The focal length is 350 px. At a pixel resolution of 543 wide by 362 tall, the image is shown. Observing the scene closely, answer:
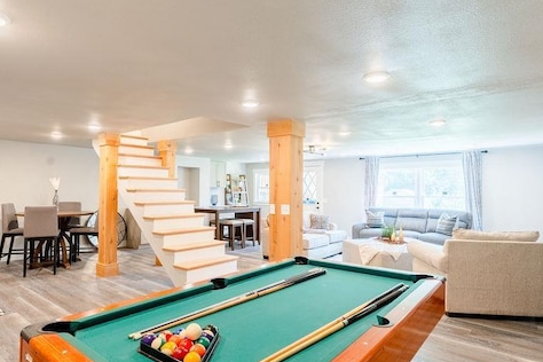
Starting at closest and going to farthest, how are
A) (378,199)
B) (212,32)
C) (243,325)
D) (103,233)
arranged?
1. (243,325)
2. (212,32)
3. (103,233)
4. (378,199)

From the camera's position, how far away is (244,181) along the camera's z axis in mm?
11303

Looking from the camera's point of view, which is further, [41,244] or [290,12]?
[41,244]

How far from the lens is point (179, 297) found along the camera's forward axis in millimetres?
1790

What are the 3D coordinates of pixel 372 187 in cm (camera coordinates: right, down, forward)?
(244, 16, 873)

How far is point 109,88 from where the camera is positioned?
113 inches

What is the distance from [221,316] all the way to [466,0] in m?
1.75

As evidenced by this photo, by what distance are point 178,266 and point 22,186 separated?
14.9 feet

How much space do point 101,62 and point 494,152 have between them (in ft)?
24.5

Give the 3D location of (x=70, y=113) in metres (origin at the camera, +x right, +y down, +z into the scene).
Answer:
(-2.25, -0.75, 3.80)

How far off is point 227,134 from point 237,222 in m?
2.70

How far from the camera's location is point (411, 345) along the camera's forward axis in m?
1.62

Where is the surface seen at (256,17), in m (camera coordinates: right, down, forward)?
(-0.08, -0.78, 1.70)

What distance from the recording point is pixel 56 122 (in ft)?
14.0

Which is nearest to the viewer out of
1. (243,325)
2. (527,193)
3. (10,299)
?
(243,325)

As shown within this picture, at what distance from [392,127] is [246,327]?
3.99m

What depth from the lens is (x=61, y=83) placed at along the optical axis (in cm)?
268

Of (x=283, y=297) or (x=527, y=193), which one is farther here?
(x=527, y=193)

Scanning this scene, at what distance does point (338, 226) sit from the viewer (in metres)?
9.32

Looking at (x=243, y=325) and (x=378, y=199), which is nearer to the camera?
(x=243, y=325)

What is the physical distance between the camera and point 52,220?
5.18 metres

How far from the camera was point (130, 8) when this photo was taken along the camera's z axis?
159cm

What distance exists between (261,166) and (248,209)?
3087 mm
